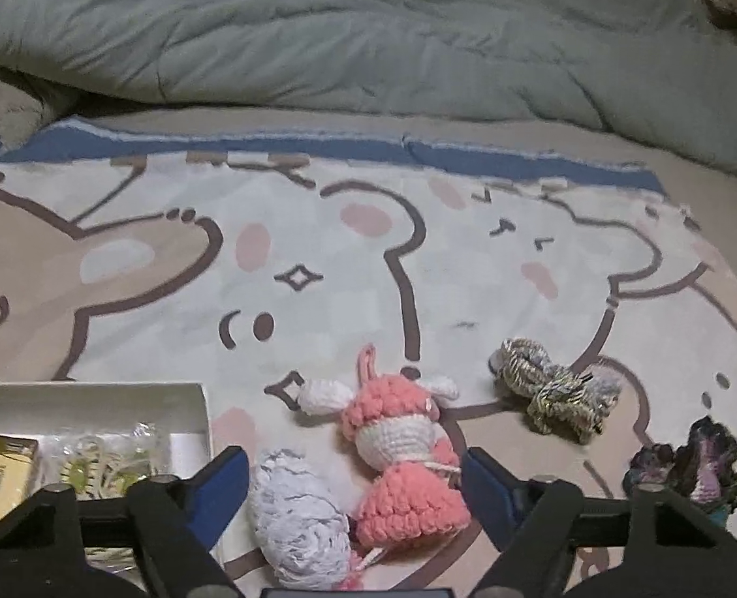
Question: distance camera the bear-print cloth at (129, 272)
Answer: Approximately 13.9 inches

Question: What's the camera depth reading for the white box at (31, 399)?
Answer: Approximately 9.0 inches

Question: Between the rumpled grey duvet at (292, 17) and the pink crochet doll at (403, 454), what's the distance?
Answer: Approximately 23.3 inches

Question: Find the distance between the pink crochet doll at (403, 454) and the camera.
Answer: Approximately 10.0 inches

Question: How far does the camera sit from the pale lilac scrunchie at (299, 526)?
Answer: Approximately 7.9 inches

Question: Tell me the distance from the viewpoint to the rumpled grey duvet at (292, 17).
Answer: Approximately 23.2 inches

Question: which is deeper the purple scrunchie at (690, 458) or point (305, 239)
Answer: Point (305, 239)

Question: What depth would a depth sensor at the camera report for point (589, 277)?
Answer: Approximately 17.6 inches

